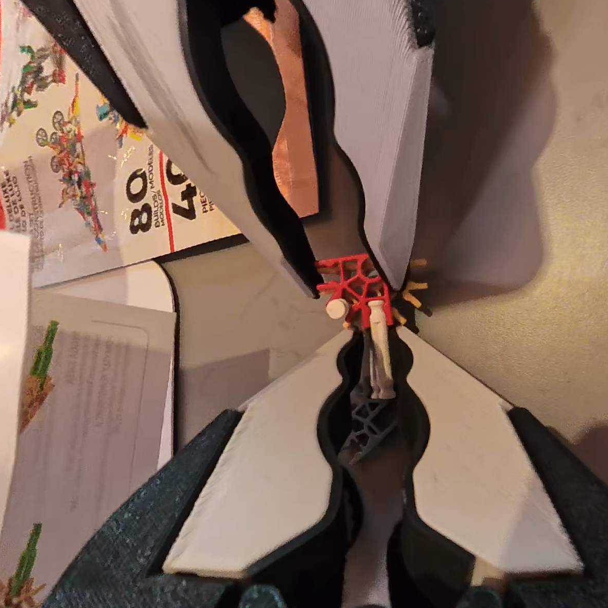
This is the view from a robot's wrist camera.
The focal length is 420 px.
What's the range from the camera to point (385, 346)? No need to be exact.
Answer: 13 cm.
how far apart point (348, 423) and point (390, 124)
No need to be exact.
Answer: 7 cm.
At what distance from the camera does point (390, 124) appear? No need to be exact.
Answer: 10 cm.
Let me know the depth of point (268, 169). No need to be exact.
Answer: 13 cm.
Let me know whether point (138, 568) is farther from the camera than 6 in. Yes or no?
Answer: No.
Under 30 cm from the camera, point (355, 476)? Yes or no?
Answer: Yes.
